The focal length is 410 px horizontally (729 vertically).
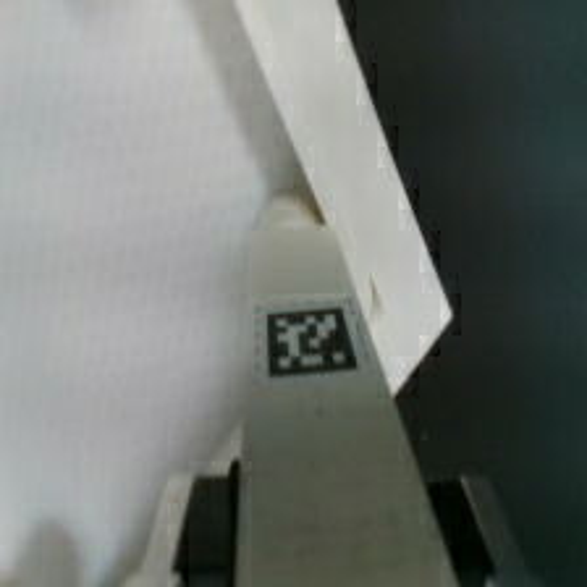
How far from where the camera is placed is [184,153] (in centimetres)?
16.7

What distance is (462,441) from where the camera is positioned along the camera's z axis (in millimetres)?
209

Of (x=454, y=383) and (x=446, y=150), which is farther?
(x=454, y=383)

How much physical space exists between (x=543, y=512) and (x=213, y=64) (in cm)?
21.1

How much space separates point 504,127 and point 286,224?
4.01 inches

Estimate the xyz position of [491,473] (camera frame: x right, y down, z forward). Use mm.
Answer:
(100, 53, 214)

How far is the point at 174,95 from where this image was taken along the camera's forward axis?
16.3 centimetres

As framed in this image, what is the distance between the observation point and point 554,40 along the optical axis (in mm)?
178

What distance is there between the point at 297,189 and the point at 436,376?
8.7 centimetres

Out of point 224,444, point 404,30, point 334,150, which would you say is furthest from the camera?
point 224,444

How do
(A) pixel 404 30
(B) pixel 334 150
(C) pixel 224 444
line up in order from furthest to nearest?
(C) pixel 224 444
(A) pixel 404 30
(B) pixel 334 150

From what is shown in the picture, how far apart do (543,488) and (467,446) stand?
0.048 m

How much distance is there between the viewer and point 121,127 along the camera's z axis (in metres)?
0.163

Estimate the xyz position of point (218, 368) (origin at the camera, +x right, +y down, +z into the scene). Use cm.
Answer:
(-3.5, 2.0, 18.5)

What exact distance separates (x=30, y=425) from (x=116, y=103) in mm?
90

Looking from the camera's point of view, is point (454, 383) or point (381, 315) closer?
point (381, 315)

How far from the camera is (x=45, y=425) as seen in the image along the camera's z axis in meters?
0.182

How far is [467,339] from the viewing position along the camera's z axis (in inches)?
7.83

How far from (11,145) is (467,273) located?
0.637ft

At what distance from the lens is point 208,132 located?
0.546 ft

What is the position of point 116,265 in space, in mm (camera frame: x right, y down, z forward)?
(-75, -5, 173)

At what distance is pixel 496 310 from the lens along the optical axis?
19.8cm

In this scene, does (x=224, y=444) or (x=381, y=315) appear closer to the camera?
(x=381, y=315)
